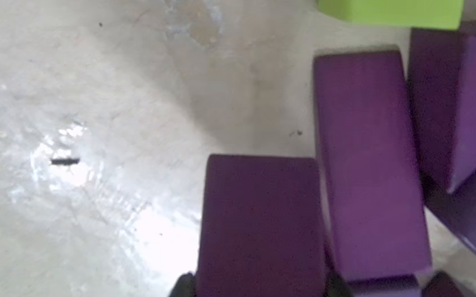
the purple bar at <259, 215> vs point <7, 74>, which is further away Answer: point <7, 74>
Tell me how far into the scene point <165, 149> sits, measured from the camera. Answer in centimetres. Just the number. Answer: 13.0
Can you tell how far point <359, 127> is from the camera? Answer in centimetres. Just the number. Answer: 11.3
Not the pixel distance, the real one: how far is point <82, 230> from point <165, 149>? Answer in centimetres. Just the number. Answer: 3.9
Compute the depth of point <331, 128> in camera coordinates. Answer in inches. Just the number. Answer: 4.5
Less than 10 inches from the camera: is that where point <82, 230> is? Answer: Yes.
